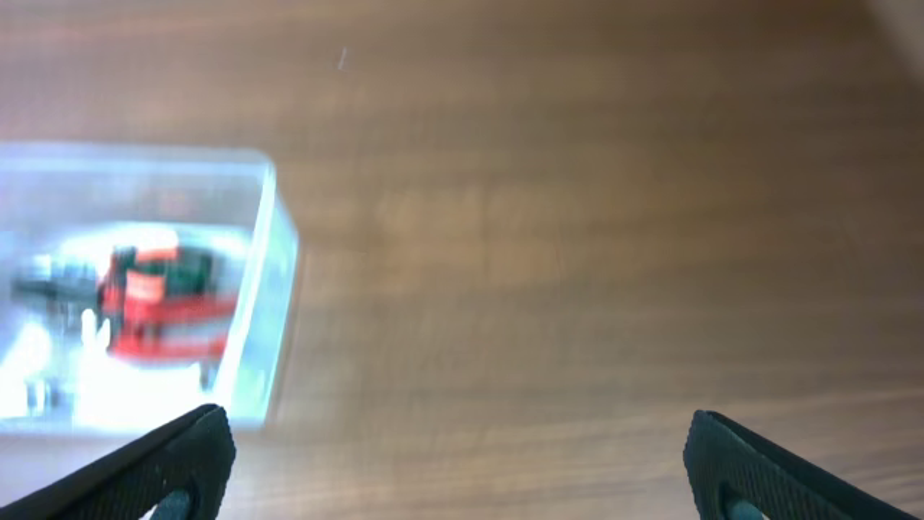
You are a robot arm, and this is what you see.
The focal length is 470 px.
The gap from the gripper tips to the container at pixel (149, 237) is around 42.8 centimeters.
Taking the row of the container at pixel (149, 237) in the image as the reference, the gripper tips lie below it.
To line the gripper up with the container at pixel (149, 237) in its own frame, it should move 27.9 centimeters left and 8.5 centimeters down.
